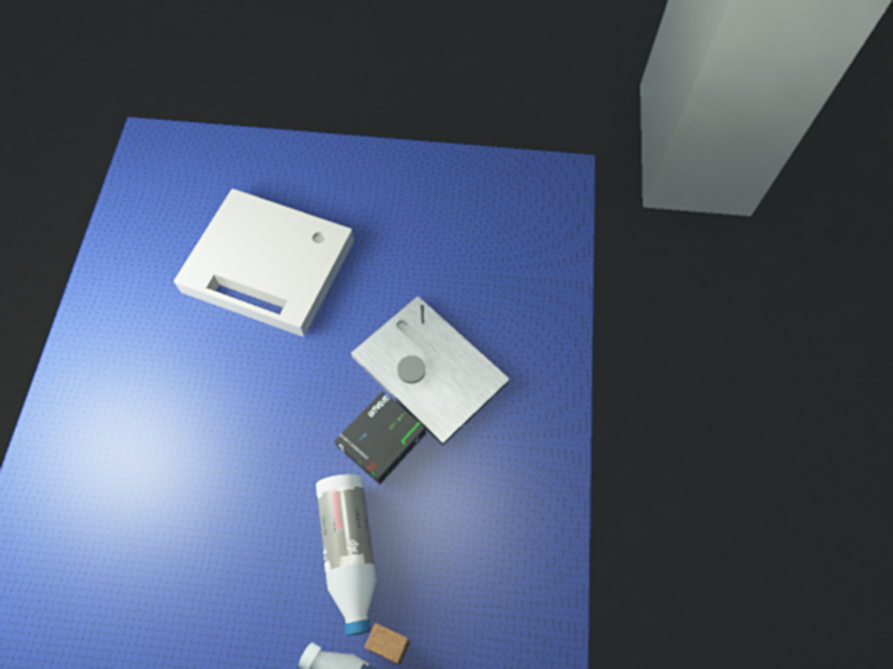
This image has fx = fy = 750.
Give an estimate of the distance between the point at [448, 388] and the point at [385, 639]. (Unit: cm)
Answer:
33.9
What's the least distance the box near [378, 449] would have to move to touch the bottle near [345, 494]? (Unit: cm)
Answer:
1.2
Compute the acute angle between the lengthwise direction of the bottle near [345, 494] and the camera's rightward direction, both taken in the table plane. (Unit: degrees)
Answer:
80
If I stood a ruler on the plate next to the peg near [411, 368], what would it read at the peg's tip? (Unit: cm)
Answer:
1.0
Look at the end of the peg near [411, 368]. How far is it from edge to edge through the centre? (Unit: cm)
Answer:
4.0
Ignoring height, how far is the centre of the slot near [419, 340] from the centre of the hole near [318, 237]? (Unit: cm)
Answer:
22.3
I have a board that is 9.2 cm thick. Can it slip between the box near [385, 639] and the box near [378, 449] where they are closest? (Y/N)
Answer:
Y.
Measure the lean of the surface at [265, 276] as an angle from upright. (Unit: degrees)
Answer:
90
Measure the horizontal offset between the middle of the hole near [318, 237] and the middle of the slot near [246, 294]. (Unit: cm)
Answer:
13.7
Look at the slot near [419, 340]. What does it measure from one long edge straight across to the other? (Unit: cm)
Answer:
1.6
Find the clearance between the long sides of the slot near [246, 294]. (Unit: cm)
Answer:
2.7
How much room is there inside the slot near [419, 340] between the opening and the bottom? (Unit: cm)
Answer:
1.1
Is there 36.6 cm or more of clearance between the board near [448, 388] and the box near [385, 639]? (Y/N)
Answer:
N.
